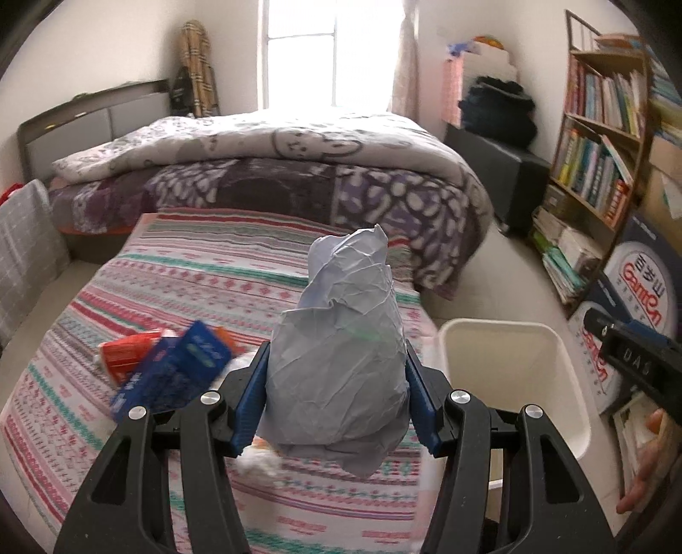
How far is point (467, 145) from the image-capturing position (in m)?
1.432

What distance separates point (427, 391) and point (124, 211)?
2.803 feet

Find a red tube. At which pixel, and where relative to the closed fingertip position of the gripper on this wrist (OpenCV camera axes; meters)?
[128,354], offset (-0.219, 0.041, 0.075)

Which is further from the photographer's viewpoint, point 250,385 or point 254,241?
point 254,241

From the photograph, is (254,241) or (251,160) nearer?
(254,241)

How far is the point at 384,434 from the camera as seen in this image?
88 mm

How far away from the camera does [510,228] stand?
3.389 ft

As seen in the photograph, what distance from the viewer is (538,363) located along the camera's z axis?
31.7cm

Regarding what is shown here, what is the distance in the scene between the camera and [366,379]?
0.086 meters

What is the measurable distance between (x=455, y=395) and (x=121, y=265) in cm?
55.4

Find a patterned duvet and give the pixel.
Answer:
(273, 171)

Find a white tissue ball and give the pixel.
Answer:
(260,463)

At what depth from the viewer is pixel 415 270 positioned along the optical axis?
47.5cm

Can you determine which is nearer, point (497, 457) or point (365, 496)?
point (365, 496)

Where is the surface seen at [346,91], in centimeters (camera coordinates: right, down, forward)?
(10.2, -179.3, 199.2)

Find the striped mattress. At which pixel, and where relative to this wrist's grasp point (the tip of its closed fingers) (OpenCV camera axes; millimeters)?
[213, 273], offset (-185, -48, 238)

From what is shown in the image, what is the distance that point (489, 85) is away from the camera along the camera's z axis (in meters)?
1.098

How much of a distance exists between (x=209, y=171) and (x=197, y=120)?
1.656 metres

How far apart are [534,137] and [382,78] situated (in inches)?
57.21

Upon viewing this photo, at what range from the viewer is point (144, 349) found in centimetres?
21.6

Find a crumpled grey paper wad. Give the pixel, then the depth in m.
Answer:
(341, 354), 0.089 m

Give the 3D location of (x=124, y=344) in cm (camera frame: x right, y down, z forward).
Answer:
(-22.7, 6.6, 20.9)

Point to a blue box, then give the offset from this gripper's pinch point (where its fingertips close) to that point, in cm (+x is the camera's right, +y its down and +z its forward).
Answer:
[179,375], offset (-14.5, 5.2, 7.1)
